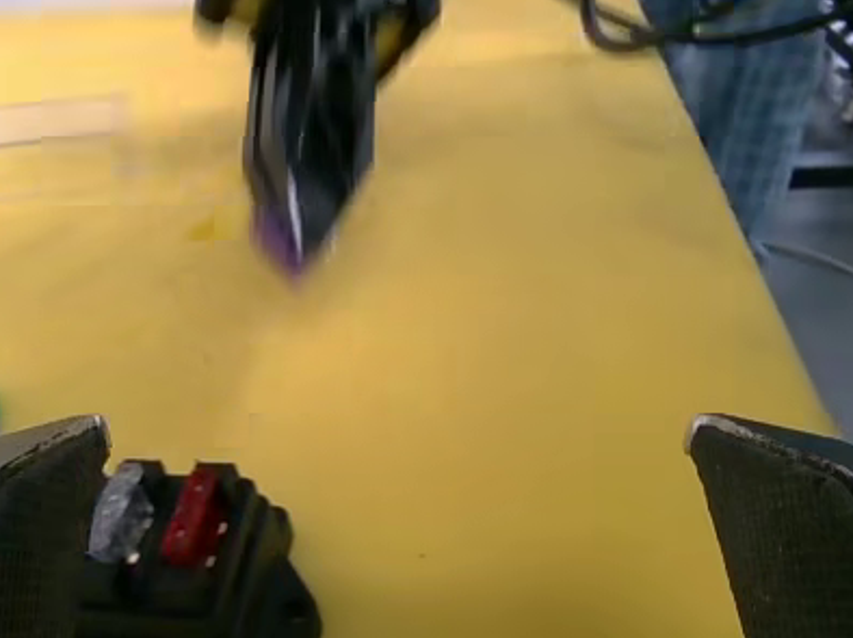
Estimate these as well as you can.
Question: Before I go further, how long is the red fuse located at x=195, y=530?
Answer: 0.7 in

